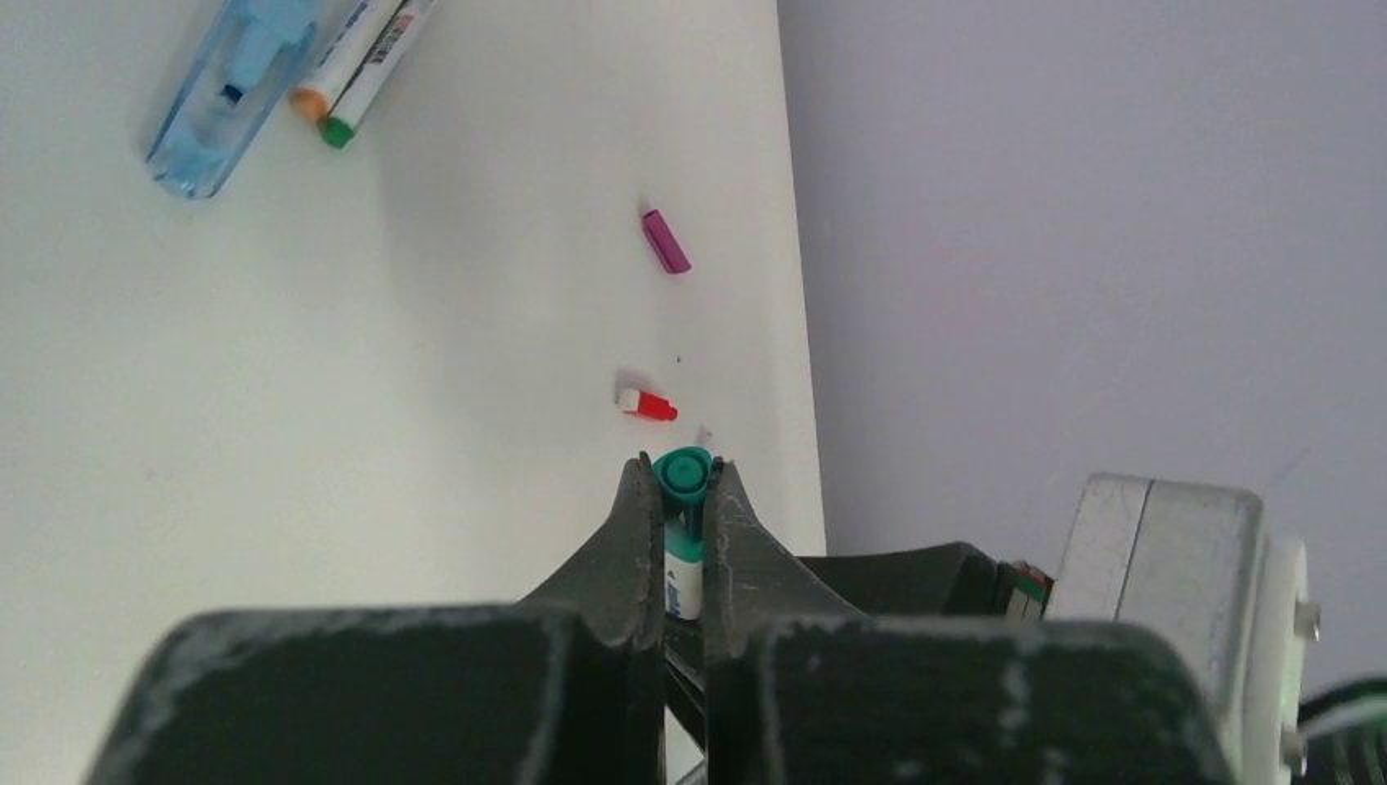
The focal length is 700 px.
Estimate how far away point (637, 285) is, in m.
0.394
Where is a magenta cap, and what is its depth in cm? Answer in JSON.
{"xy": [666, 241], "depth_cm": 40.6}
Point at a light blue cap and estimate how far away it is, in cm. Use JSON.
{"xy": [226, 90], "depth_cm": 23.7}
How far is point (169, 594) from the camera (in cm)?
22.1
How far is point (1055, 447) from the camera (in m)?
0.521
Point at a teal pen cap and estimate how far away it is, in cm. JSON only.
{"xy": [682, 475], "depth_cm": 13.1}
